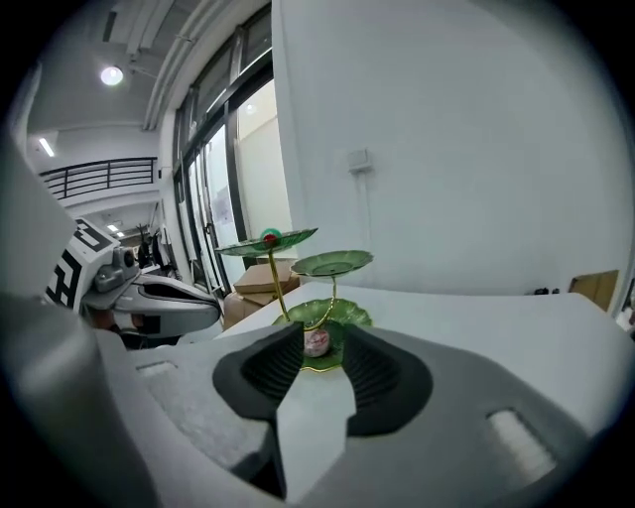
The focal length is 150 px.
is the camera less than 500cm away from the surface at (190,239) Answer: yes
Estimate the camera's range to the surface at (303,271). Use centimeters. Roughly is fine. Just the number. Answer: 34
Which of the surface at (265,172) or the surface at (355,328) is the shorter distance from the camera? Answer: surface at (355,328)
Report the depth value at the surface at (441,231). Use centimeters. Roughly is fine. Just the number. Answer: 45
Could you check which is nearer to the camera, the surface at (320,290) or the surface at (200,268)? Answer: surface at (320,290)
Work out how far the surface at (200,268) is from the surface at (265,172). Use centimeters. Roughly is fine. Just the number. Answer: 240
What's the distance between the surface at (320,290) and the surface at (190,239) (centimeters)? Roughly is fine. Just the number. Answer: 314
